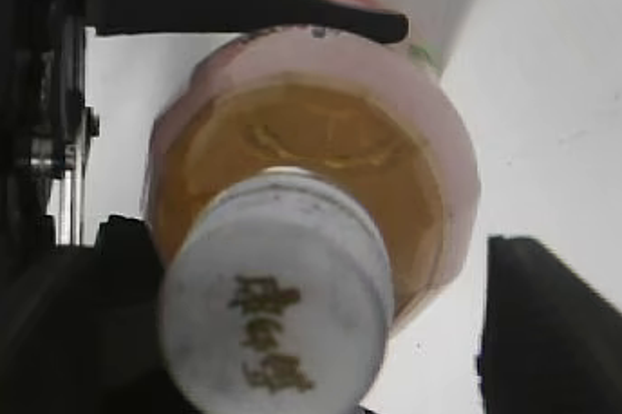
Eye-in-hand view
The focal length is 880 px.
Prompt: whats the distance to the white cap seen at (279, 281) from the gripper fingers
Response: Roughly 14mm.

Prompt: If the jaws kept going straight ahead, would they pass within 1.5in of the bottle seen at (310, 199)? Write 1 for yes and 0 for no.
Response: 1

